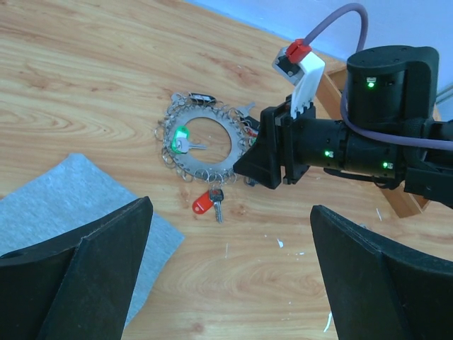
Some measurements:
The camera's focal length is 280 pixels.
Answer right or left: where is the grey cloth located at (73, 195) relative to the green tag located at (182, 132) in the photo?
left

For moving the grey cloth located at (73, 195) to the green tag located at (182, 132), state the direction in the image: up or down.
up

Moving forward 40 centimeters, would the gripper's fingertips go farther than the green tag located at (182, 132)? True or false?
true

